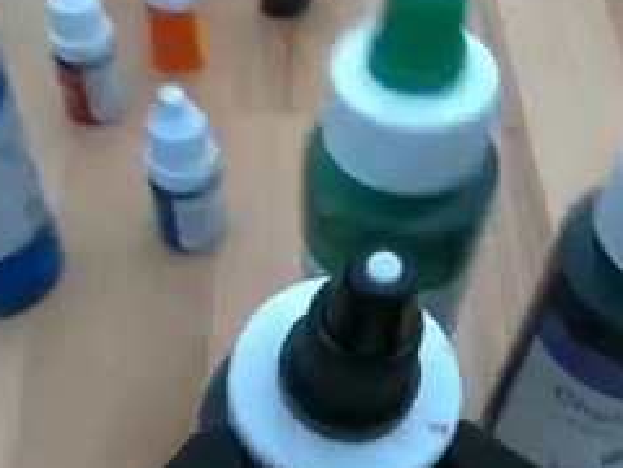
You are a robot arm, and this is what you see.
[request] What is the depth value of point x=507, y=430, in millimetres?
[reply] Point x=507, y=430 sits about 173 millimetres away.
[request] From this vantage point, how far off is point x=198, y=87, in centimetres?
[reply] It's about 27.5 centimetres away.
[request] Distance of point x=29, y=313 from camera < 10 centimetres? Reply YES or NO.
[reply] NO
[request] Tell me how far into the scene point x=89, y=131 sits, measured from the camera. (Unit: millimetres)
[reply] 261 millimetres from the camera.
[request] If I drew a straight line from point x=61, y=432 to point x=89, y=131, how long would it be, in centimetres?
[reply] I get 10.3 centimetres.
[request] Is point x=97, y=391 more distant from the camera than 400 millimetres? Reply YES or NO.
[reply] NO
